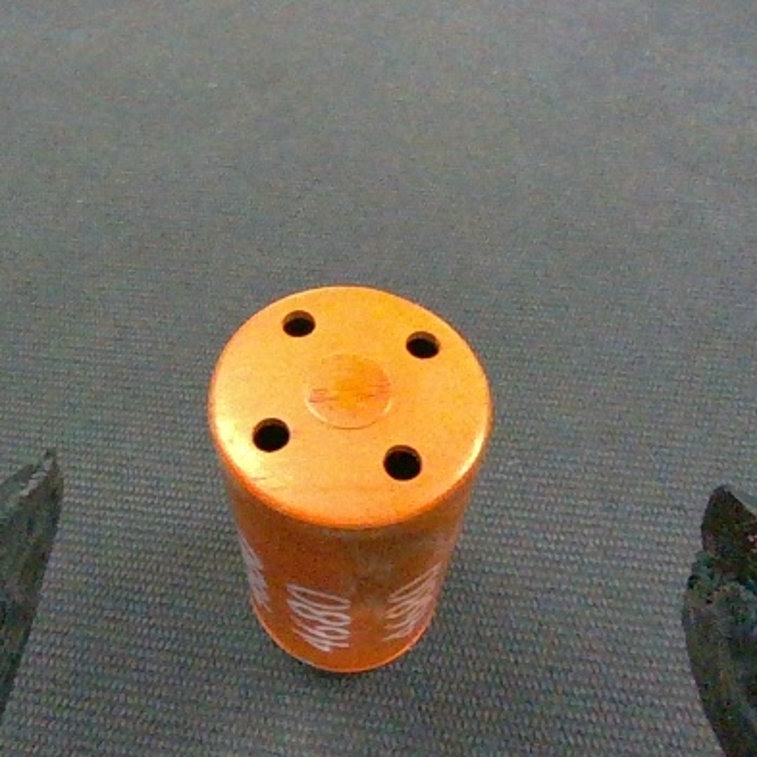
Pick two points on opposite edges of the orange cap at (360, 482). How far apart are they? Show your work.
Physical size ≈ 4.1 cm
Opposite edges: (212, 436), (462, 515)
Size in pixels = √((462 − 212)² + (515 − 436)²) = 262 px
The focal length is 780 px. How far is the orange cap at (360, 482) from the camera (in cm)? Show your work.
Depth = focal length × physical size ÷ size in pixels = 780 × 4.1 ÷ 262 = 12.2 cm
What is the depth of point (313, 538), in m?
0.113
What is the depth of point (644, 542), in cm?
18.7
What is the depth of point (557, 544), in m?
0.188
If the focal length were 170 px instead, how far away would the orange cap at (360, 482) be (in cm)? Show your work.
Depth = focal length × physical size ÷ size in pixels = 170 × 4.1 ÷ 262 = 2.7 cm
